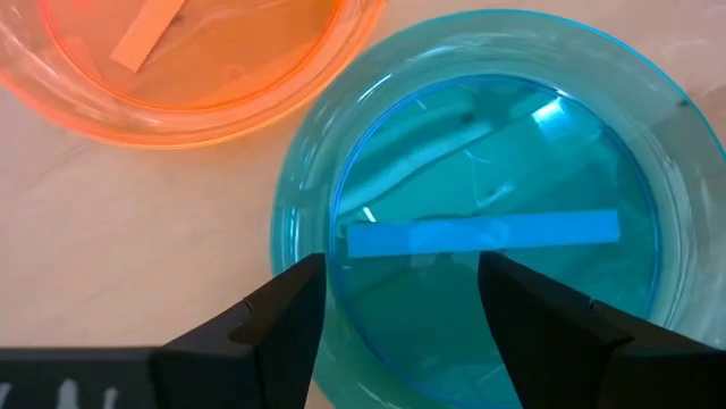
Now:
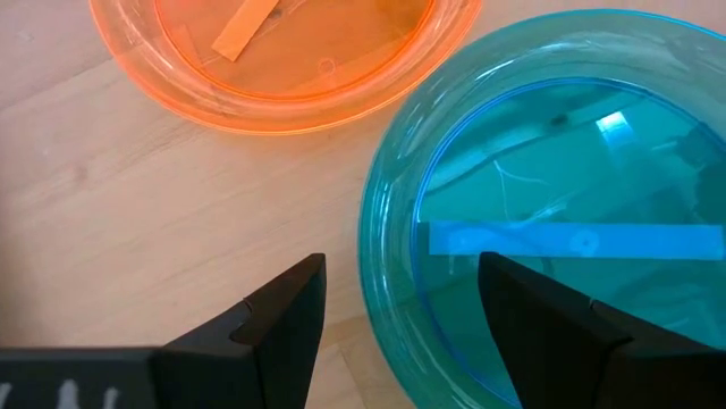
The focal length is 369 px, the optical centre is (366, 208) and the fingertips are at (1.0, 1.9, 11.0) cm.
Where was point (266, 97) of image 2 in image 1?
[172, 108]
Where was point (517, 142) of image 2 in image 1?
[430, 141]
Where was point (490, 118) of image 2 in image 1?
[403, 118]
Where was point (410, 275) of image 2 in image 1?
[328, 279]
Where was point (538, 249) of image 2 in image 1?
[455, 244]
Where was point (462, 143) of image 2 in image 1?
[377, 144]
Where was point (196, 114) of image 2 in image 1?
[95, 130]
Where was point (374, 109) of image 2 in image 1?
[284, 114]
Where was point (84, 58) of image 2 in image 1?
out of view
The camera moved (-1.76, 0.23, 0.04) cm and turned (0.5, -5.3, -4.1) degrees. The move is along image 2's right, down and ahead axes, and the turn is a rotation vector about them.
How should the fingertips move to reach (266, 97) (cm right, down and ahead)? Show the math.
Match in image 1: (172, 108)
Lens distortion: small
Corrected for the turn = (172, 108) rotated by (-0.5, 5.3, 4.1) degrees = (221, 104)
Shift in x = 221 − 266 = -45 px
Pixels from centre = 221 − 366 = -145 px
Depth = (focal length × move right − pixels from centre × move ahead) / shift = (369 × (-1.76) − (-145) × 0.04) / (-45) = (-649.44 − (-5.8)) / (-45) = -643.64 / (-45) = 14.3 cm
Right of the camera = (x − centre x) × depth / focal length = (266 − 366) × 14.3 / 369 = -3.9 cm
Down from the camera = (y − centre y) × depth / focal length = (97 − 208) × 14.3 / 369 = -4.3 cm
From the fingertips = (right, down, depth) − fingertips = (-3.9, -4.3, 14.3) − (1.0, 1.9, 11.0) = (-4.9, -6.2, 3.3) cm
Would closing now pinch that exact spot? no
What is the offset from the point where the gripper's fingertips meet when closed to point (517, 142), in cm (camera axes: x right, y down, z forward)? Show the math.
Match in image 1: (430, 141)
Lens distortion: small
Corrected for the turn = (430, 141) rotated by (-0.5, 5.3, 4.1) degrees = (470, 149)
Shift in x = 470 − 517 = -47 px
Pixels from centre = 470 − 366 = 104 px
Depth = (focal length × move right − pixels from centre × move ahead) / shift = (369 × (-1.76) − 104 × 0.04) / (-47) = (-649.44 − 4.16) / (-47) = -653.6 / (-47) = 13.9 cm
Right of the camera = (x − centre x) × depth / focal length = (517 − 366) × 13.9 / 369 = 5.7 cm
Down from the camera = (y − centre y) × depth / focal length = (142 − 208) × 13.9 / 369 = -2.5 cm
From the fingertips = (right, down, depth) − fingertips = (5.7, -2.5, 13.9) − (1.0, 1.9, 11.0) = (4.7, -4.4, 2.9) cm
Would closing now pinch that exact spot? no
